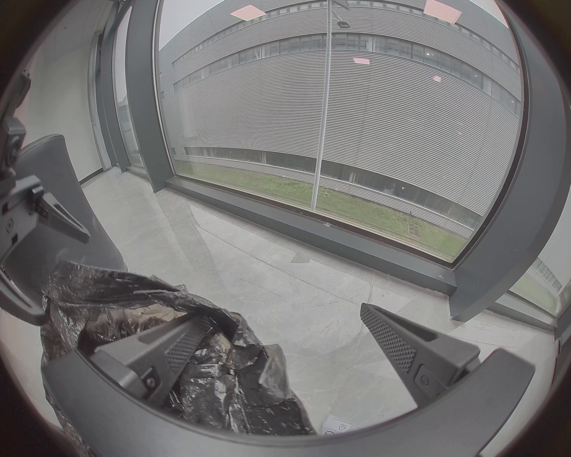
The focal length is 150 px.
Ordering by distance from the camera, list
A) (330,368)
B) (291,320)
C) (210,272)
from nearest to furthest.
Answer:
1. (330,368)
2. (291,320)
3. (210,272)

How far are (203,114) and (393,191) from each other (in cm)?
72.4

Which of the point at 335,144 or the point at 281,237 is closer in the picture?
the point at 335,144

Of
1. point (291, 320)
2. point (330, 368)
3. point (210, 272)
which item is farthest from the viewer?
point (210, 272)

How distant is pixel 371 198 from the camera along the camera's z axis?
1.251 ft

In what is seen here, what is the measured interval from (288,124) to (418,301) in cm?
58.9

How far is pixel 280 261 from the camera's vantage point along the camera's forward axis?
0.414 metres

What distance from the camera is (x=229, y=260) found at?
41.3cm

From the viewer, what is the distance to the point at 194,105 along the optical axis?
486mm

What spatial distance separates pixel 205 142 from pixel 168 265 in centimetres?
51.8

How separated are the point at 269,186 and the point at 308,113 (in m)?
0.272

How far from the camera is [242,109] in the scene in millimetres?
416

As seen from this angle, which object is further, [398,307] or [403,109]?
[398,307]

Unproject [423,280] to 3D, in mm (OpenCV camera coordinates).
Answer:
(374, 135, 318)

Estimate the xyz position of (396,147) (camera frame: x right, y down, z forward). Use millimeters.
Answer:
(260, -191, 284)

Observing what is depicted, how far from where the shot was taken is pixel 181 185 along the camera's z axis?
2.334ft

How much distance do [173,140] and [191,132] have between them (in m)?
0.212

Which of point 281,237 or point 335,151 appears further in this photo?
point 281,237

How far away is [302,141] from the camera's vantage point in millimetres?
394

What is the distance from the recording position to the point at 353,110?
0.286 meters

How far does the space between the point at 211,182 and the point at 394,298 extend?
0.823 m

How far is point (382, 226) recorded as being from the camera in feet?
1.324

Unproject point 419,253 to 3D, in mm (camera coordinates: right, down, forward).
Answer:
(392, 69, 360)
